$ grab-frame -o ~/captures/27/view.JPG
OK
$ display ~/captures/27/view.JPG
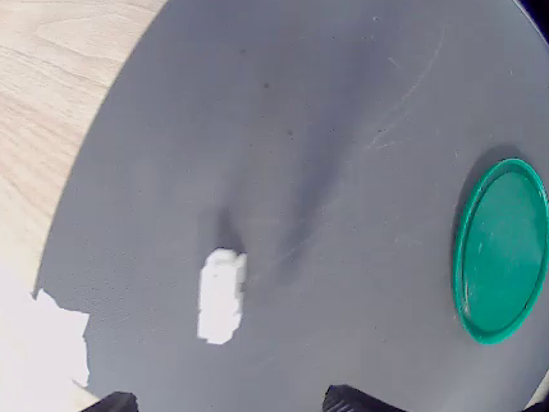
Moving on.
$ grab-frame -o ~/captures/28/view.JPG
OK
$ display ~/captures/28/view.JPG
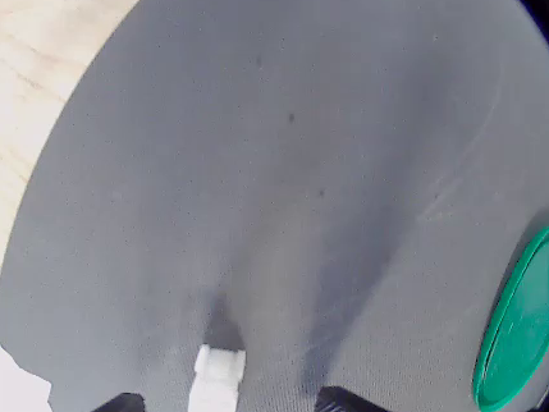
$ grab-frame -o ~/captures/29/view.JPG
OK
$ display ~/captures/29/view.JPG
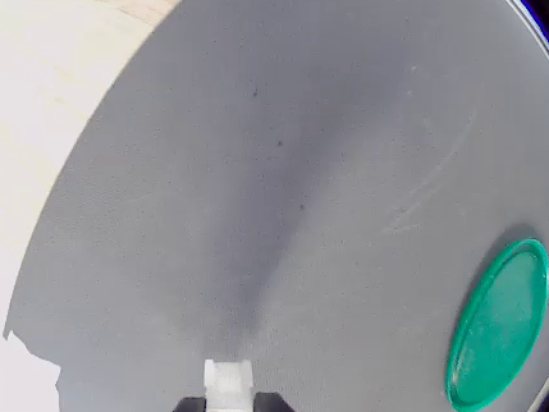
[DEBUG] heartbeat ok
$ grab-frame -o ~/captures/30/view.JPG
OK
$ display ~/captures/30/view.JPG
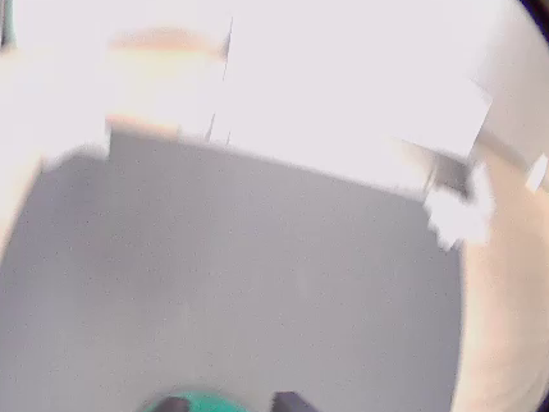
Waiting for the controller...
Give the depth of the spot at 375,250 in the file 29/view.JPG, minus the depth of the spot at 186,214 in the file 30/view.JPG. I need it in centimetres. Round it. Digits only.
-15
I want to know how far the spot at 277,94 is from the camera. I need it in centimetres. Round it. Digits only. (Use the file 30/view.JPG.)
36
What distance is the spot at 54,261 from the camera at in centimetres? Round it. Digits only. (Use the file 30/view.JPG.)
22
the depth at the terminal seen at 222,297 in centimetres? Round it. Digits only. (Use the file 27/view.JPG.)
12
